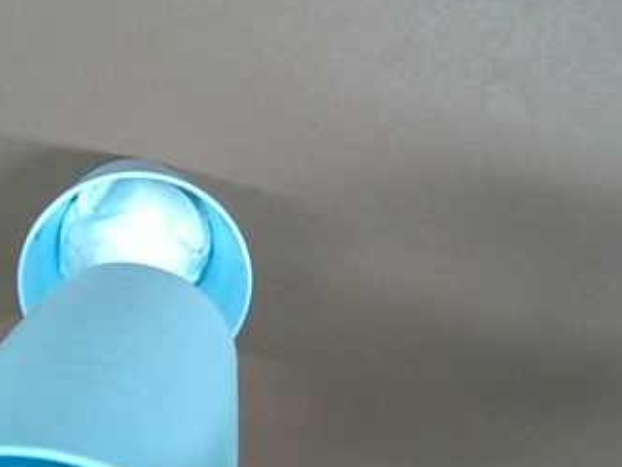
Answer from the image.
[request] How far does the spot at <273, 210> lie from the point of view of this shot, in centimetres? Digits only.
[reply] 32.5
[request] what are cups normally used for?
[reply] holding drinks
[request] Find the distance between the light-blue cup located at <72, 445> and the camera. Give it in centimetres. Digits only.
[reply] 12.8
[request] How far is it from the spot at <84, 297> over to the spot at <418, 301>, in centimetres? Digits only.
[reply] 20.0
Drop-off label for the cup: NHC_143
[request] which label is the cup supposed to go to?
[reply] NHC_143
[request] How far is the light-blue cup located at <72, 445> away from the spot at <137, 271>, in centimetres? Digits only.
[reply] 8.8
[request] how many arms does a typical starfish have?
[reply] five
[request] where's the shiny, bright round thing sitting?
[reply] inside the farther light-blue cup
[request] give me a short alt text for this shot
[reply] Light-blue cups against a plain brownish-grey surface
